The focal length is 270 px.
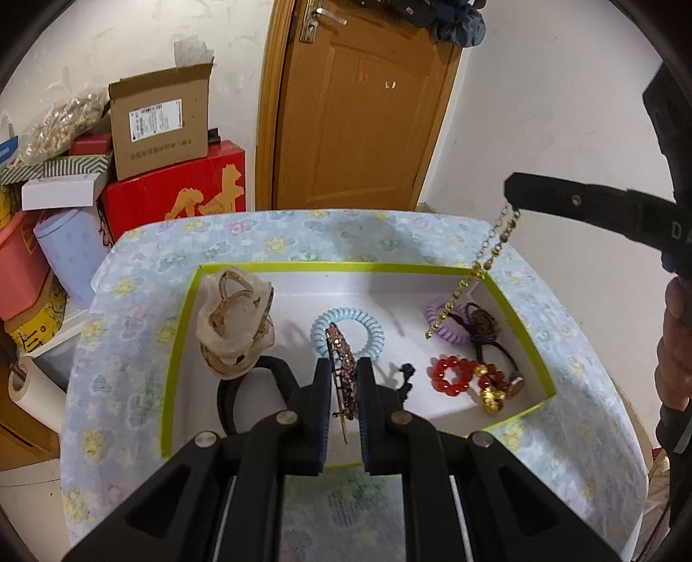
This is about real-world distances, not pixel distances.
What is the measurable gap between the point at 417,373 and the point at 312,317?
9.4 centimetres

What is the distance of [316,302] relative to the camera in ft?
0.744

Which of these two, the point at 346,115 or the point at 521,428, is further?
the point at 346,115

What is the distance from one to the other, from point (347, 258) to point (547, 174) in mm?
1105

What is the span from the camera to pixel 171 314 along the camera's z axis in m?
0.191

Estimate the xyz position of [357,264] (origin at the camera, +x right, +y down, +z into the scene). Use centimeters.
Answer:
(1.3, -2.7, 22.3)

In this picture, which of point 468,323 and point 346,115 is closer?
point 468,323

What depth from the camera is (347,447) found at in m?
0.145

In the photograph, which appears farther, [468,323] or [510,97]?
[510,97]

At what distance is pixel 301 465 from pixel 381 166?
3.952 feet

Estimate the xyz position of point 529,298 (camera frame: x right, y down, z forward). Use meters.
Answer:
(0.252, 0.004, 0.293)

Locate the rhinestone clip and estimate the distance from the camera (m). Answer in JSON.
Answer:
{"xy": [342, 368], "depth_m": 0.123}

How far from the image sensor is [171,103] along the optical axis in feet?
1.249

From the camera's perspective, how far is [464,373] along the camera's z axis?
0.186m

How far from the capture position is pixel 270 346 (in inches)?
6.97

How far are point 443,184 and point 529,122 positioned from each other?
0.627 meters

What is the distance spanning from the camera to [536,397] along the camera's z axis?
0.172 m

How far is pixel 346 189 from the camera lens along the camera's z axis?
1060 mm
